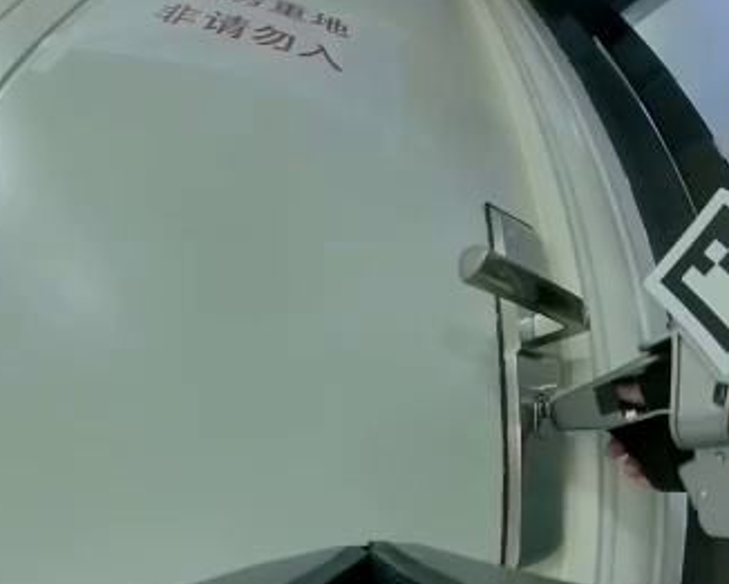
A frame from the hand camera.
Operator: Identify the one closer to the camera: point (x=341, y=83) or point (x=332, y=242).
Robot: Point (x=332, y=242) is in front.
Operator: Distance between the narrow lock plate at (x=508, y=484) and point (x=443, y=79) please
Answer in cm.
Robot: Best guess: 45.2 cm.
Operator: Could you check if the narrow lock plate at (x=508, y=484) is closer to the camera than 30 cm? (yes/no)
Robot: yes
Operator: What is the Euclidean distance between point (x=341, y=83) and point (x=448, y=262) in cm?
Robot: Somewhere around 19.7 cm.
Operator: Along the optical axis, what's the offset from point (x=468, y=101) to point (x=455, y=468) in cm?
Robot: My estimate is -20.8 cm.
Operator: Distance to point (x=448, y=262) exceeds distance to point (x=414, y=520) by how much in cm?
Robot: I'd say 9.9 cm.
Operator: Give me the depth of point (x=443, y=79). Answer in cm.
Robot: 40.7 cm from the camera.
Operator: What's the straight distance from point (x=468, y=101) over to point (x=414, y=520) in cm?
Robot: Looks like 45.8 cm.
